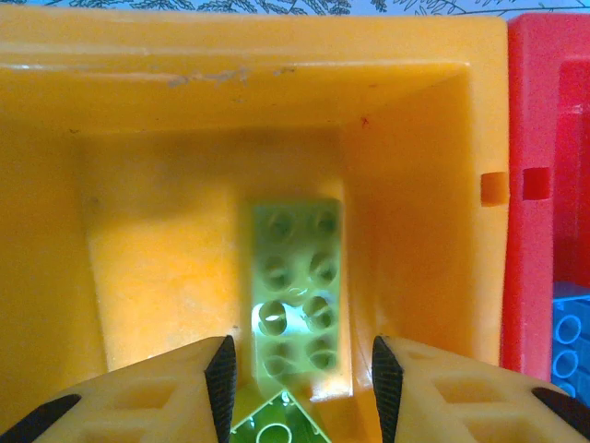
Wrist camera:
Suppose the robot wants the yellow bin at pixel (x=184, y=83) to leave its view as fast as possible. Should it rotate the camera left or right?
right
In a selfie-style mirrored version of this photo, is the yellow bin at pixel (x=184, y=83) on the right side?
yes
